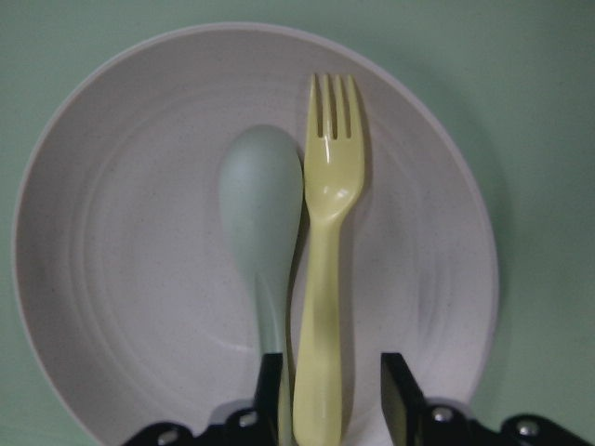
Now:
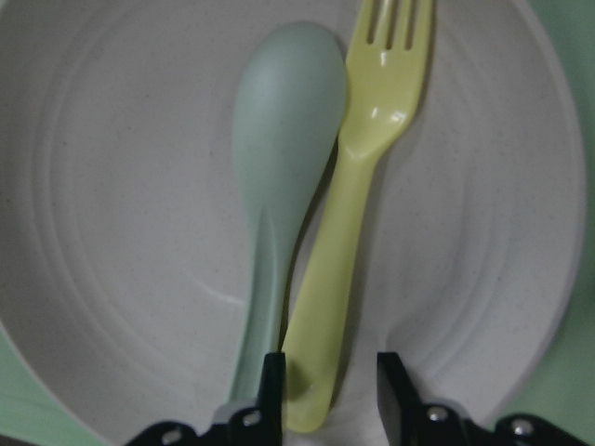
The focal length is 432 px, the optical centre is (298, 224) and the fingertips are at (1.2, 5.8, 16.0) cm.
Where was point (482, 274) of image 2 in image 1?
[435, 303]
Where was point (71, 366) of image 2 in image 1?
[115, 420]
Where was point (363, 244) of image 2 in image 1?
[341, 290]
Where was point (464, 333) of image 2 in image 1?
[429, 353]
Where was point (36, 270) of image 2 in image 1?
[80, 343]
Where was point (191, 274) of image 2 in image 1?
[205, 331]
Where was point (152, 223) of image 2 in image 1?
[168, 293]
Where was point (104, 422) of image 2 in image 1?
out of view
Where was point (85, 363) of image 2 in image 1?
[127, 416]
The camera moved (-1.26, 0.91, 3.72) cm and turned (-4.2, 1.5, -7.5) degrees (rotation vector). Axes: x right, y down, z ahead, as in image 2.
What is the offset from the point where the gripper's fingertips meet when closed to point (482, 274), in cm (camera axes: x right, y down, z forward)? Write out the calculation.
In image 1: (435, 303)
Lens distortion: small
Without the rotation = (435, 303) rotated by (4.2, -1.5, 7.5) degrees = (412, 286)
Shift in x = 412 - 482 = -70 px
Pixels from centre = 412 - 298 = 114 px
Depth = (focal length * move right - pixels from centre * move ahead) / shift = (432 * (-1.26) - 114 * 3.72) / (-70) = (-544.32 - 424.08) / (-70) = -968.4 / (-70) = 13.8 cm
Right of the camera = (x - centre x) * depth / focal length = (482 - 298) * 13.8 / 432 = 5.9 cm
Down from the camera = (y - centre y) * depth / focal length = (274 - 224) * 13.8 / 432 = 1.6 cm
From the fingertips = (right, down, depth) - fingertips = (5.9, 1.6, 13.8) - (1.2, 5.8, 16.0) = (4.7, -4.2, -2.2) cm
Would the fingertips close on that exact spot? no
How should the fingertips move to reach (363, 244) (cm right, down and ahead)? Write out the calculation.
In image 1: (341, 290)
Lens distortion: small
Without the rotation = (341, 290) rotated by (4.2, -1.5, 7.5) degrees = (322, 262)
Shift in x = 322 - 363 = -41 px
Pixels from centre = 322 - 298 = 24 px
Depth = (focal length * move right - pixels from centre * move ahead) / shift = (432 * (-1.26) - 24 * 3.72) / (-41) = (-544.32 - 89.28) / (-41) = -633.6 / (-41) = 15.5 cm
Right of the camera = (x - centre x) * depth / focal length = (363 - 298) * 15.5 / 432 = 2.3 cm
Down from the camera = (y - centre y) * depth / focal length = (244 - 224) * 15.5 / 432 = 0.7 cm
From the fingertips = (right, down, depth) - fingertips = (2.3, 0.7, 15.5) - (1.2, 5.8, 16.0) = (1.1, -5.1, -0.5) cm
Would the fingertips close on that exact spot? no
